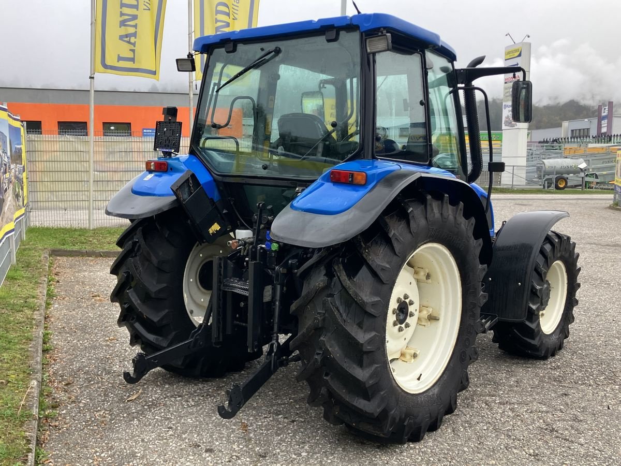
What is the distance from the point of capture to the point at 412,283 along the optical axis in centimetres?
350

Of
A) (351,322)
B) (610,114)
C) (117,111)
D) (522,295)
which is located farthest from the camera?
(610,114)

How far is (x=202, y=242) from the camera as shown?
3838mm

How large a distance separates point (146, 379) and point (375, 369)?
195 centimetres

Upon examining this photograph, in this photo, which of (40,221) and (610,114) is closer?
(40,221)

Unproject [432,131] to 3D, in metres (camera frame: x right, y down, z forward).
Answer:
(0.79, -0.65, 3.83)

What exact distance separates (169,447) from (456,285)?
1.89 metres

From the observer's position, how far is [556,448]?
3.21m

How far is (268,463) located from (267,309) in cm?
80

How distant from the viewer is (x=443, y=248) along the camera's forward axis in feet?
11.2

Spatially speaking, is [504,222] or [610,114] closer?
[504,222]

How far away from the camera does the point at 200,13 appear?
36.8 ft

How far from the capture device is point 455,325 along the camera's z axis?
11.9 ft

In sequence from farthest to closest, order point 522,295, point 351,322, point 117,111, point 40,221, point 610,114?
point 610,114 > point 117,111 > point 40,221 > point 522,295 > point 351,322

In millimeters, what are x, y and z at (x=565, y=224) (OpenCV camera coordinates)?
(6450, -203, 15008)

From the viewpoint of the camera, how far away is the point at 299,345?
3002mm

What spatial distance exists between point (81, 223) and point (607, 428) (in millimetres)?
10185

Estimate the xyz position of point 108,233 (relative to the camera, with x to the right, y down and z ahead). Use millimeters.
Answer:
(-3675, 5, 10812)

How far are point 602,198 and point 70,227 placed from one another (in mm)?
21744

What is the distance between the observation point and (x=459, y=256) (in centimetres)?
350

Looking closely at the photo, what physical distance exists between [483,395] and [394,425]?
3.69 ft

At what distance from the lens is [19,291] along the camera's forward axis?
241 inches
